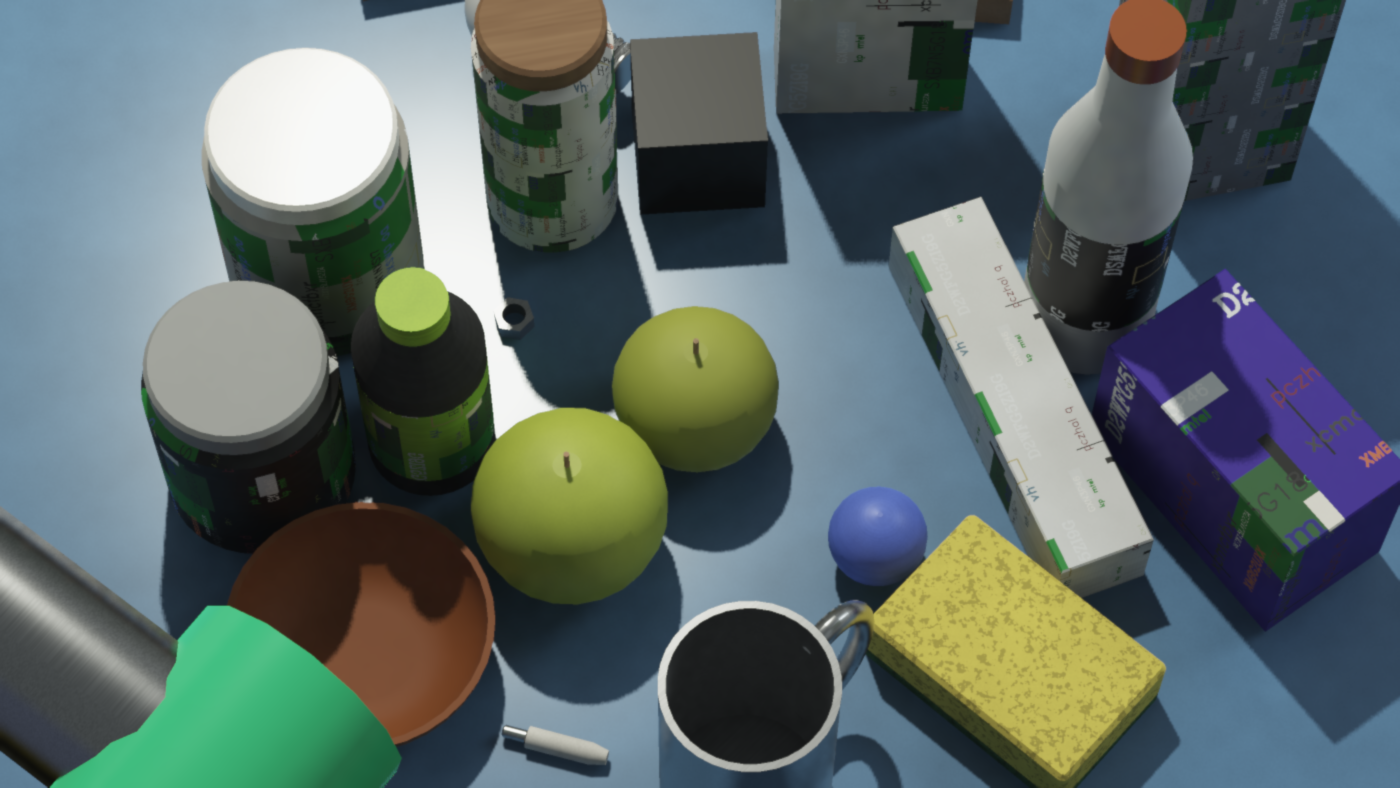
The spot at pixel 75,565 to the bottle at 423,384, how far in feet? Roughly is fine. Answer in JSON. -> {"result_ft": 1}
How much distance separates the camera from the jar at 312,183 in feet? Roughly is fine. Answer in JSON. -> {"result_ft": 5}
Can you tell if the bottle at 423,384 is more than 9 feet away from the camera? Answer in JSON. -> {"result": false}
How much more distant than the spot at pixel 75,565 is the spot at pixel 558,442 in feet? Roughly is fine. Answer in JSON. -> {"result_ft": 1}
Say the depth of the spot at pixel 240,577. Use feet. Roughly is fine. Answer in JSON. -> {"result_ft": 5}
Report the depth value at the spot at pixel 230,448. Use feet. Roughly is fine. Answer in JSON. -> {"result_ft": 5}
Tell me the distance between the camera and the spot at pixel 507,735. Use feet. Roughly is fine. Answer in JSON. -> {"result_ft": 5}
